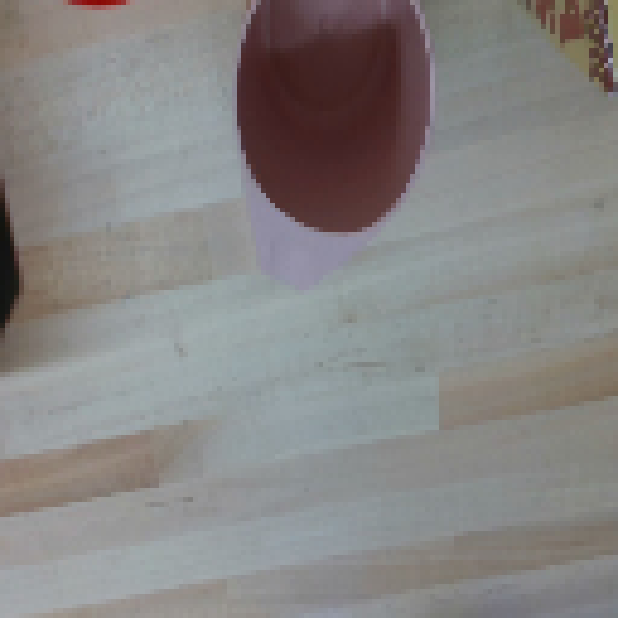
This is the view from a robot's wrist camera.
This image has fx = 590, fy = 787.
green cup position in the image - Green cup not visible.
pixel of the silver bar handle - Not in this picture.
